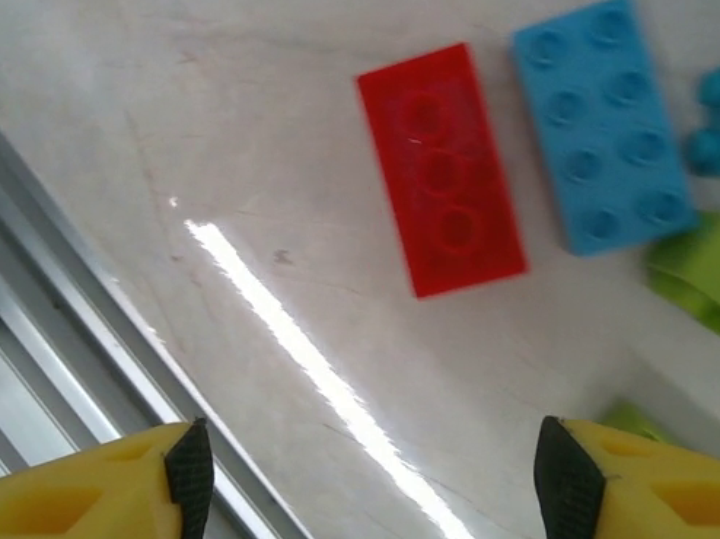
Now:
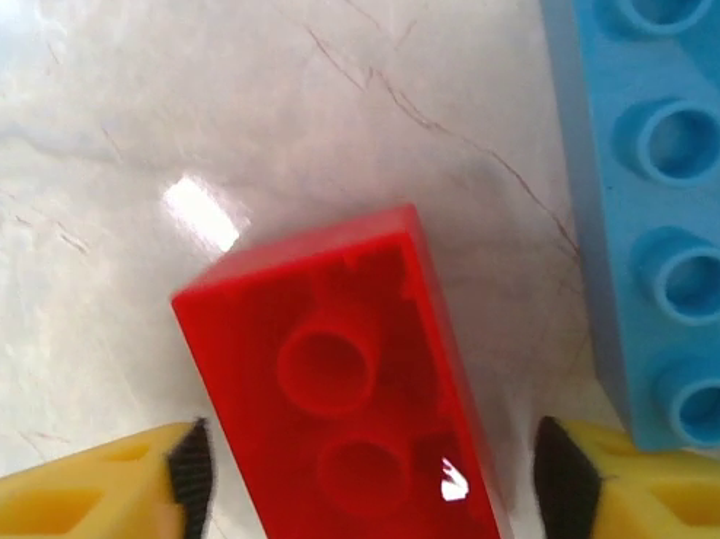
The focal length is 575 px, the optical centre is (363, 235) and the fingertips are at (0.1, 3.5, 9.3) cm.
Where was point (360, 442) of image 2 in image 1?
[438, 152]
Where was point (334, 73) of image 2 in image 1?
[425, 0]
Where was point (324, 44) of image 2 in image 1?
out of view
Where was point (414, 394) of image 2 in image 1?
[463, 126]
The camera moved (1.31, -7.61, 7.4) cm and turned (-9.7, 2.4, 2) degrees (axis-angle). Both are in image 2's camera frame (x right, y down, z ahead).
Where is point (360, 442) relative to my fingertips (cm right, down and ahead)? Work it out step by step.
Match in image 1: (438, 152)
Lens distortion: small
Corrected for the turn = (438, 152) rotated by (9.7, -2.4, -2) degrees = (411, 47)
Parallax in y = 47 - 442 = -395 px
Pixels from centre = 47 - 235 = -188 px
Depth = (focal length * move down - pixels from centre * move ahead) / parallax = (575 * (-7.61) - (-188) * 7.4) / (-395) = (-4375.75 - (-1391.2)) / (-395) = -2984.55 / (-395) = 7.6 cm
Right of the camera = (x - centre x) * depth / focal length = (360 - 363) * 7.6 / 575 = 0.0 cm
Down from the camera = (y - centre y) * depth / focal length = (442 - 235) * 7.6 / 575 = 2.7 cm
Offset = (right, down, depth) - fingertips = (0.0, 2.7, 7.6) - (0.1, 3.5, 9.3) = (-0.1, -0.8, -1.7) cm
If I closed now, would that point be between the fingertips? maybe
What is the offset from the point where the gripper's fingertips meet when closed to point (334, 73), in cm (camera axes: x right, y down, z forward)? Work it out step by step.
Match in image 1: (425, 0)
Lens distortion: small
Corrected for the turn = (425, 0) rotated by (9.7, -2.4, -2) degrees = (394, -124)
Parallax in y = -124 - 73 = -197 px
Pixels from centre = -124 - 235 = -359 px
Depth = (focal length * move down - pixels from centre * move ahead) / parallax = (575 * (-7.61) - (-359) * 7.4) / (-197) = (-4375.75 - (-2656.6)) / (-197) = -1719.15 / (-197) = 8.7 cm
Right of the camera = (x - centre x) * depth / focal length = (334 - 363) * 8.7 / 575 = -0.4 cm
Down from the camera = (y - centre y) * depth / focal length = (73 - 235) * 8.7 / 575 = -2.5 cm
Offset = (right, down, depth) - fingertips = (-0.4, -2.5, 8.7) - (0.1, 3.5, 9.3) = (-0.5, -6.0, -0.6) cm
If I closed now, would that point be between the fingertips? no
